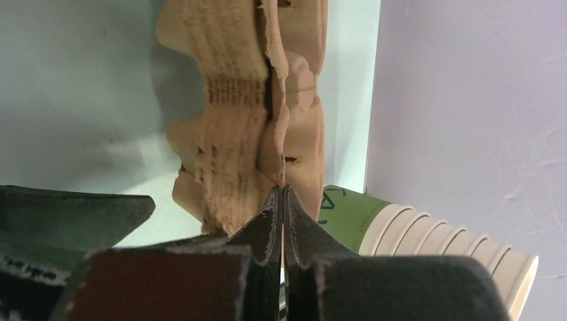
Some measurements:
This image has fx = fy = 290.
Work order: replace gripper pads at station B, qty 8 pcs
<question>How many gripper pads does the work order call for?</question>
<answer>It calls for 8 pcs.</answer>
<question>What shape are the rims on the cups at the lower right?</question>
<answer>The cup rims are round.</answer>
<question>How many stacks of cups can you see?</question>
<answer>There is one stack of cups.</answer>
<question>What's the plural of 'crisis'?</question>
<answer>Crises</answer>
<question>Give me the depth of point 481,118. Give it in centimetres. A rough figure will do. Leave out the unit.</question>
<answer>35</answer>
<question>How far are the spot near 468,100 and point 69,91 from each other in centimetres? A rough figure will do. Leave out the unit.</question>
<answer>41</answer>
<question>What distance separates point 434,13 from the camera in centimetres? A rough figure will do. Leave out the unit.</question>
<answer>36</answer>
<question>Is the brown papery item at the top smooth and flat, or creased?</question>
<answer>It's creased and wavy.</answer>
